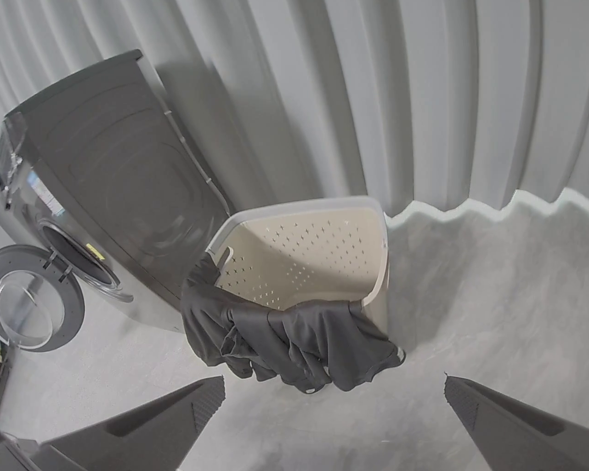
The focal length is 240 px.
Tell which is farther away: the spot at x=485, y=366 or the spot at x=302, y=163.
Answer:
The spot at x=302, y=163
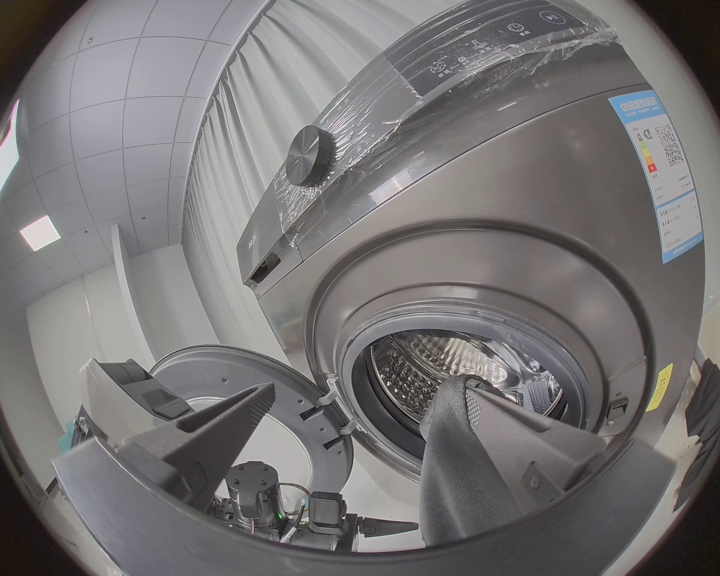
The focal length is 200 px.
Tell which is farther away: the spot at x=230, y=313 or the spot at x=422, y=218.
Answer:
The spot at x=230, y=313
